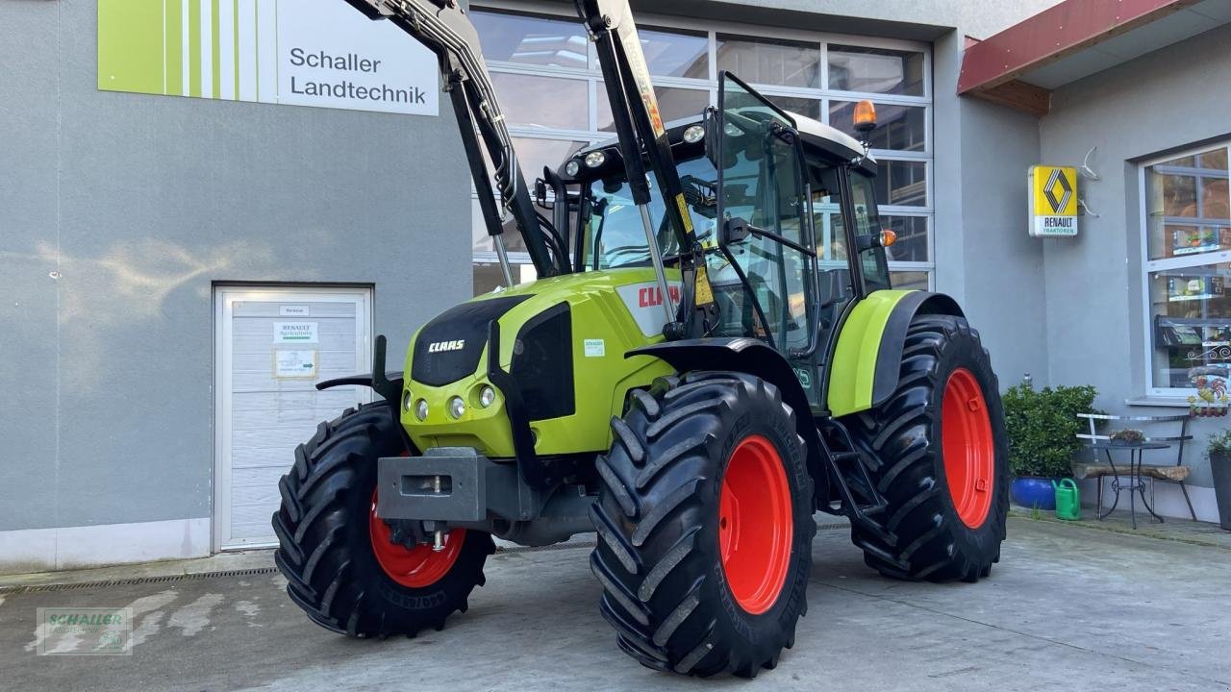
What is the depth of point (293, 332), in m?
7.72
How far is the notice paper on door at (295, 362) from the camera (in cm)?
772.7
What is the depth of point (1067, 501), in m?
8.12
